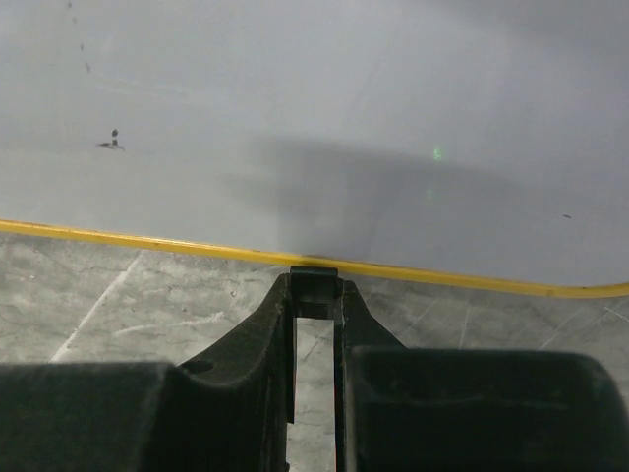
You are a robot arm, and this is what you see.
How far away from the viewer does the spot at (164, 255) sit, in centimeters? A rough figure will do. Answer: roughly 17 centimeters
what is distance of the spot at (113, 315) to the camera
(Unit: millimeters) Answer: roughly 177 millimeters
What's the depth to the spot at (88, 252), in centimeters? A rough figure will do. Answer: roughly 17 centimeters
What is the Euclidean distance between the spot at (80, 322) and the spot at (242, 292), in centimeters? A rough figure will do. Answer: roughly 7 centimeters
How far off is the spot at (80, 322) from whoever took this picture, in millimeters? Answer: roughly 178 millimeters
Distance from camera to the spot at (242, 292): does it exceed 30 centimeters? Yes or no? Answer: no
